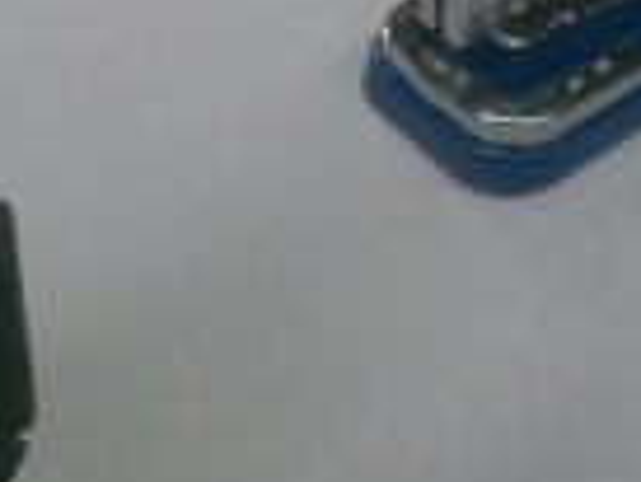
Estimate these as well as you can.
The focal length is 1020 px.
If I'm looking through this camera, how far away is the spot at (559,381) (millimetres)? Approx. 184 millimeters
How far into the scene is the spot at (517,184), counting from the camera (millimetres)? Approx. 211 millimeters
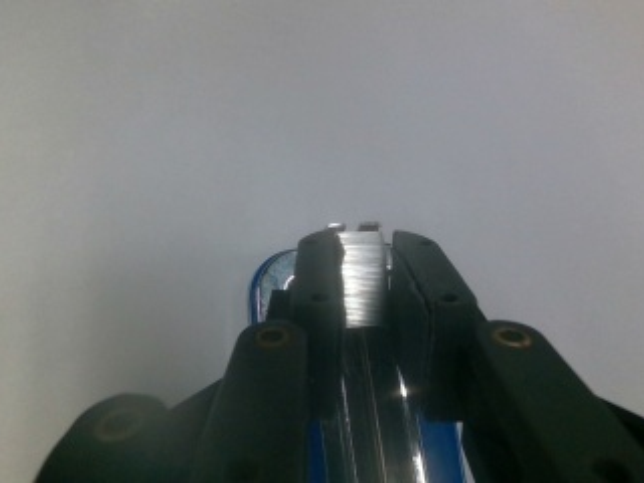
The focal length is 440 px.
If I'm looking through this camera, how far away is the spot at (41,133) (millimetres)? Approx. 164 millimeters
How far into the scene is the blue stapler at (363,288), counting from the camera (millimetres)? Approx. 94 millimeters
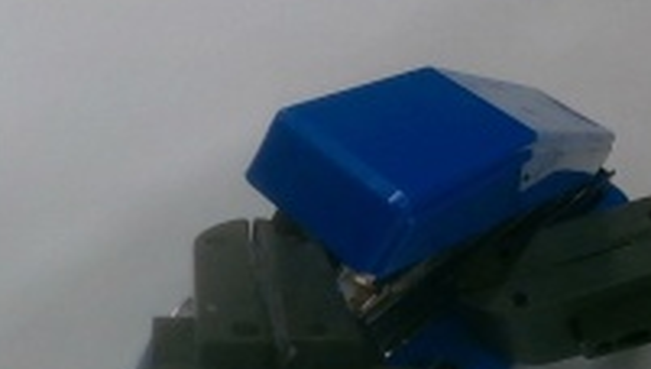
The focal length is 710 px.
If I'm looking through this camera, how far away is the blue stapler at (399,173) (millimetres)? Approx. 104 millimeters
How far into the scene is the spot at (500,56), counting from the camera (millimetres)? Approx. 258 millimeters
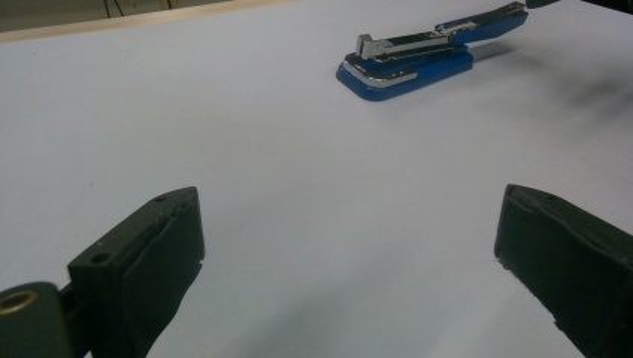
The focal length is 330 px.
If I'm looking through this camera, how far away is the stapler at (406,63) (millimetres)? Approx. 277 millimeters
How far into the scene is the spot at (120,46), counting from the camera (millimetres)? Approx. 305 millimeters
